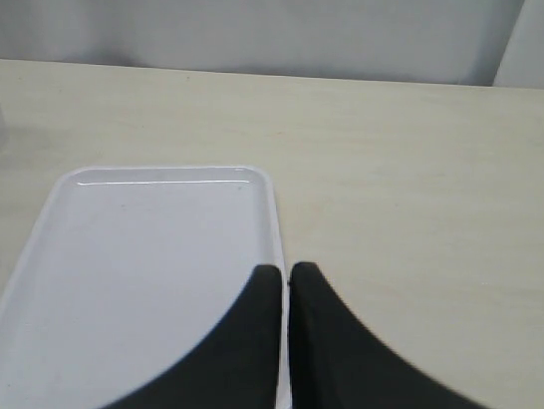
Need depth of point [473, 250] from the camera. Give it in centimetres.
About 40.7 cm.

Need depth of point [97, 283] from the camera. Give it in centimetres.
About 36.2 cm.

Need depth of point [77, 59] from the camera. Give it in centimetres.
About 69.7 cm.

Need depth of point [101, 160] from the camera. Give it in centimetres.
About 48.7 cm.

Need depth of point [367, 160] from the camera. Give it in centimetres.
About 51.0 cm.

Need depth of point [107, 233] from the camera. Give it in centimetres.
About 40.4 cm.

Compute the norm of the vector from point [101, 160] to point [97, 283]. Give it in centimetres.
About 16.7 cm.

